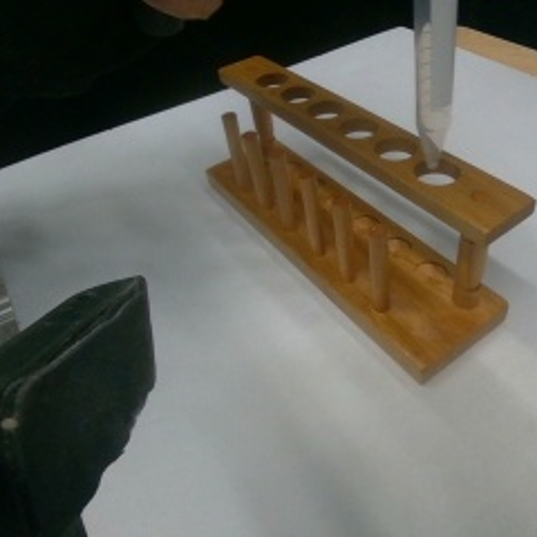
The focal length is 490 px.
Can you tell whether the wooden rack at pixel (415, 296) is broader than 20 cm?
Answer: no
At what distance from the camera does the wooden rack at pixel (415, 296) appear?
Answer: 0.277 m
